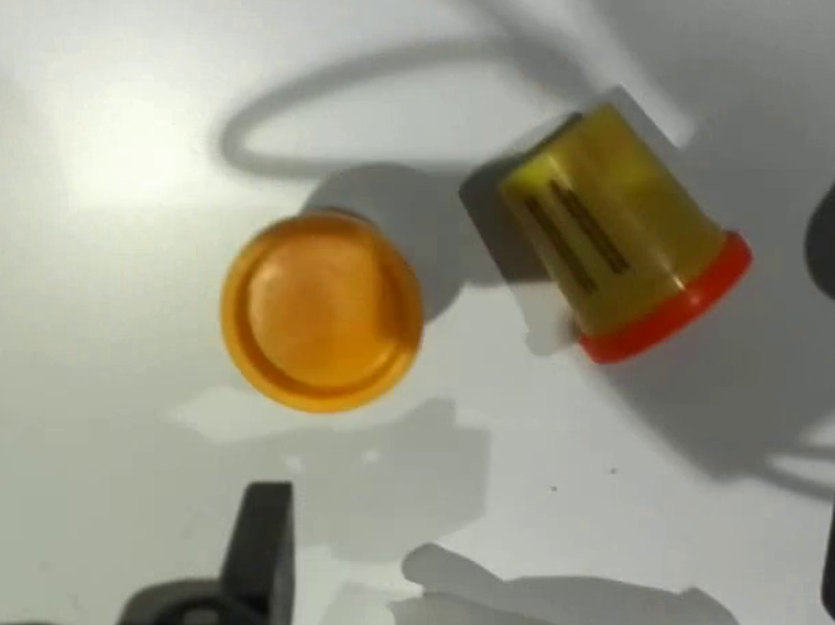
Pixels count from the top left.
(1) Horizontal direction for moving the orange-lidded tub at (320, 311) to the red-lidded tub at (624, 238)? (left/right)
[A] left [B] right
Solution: B
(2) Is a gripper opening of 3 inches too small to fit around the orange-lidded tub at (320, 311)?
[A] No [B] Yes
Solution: A
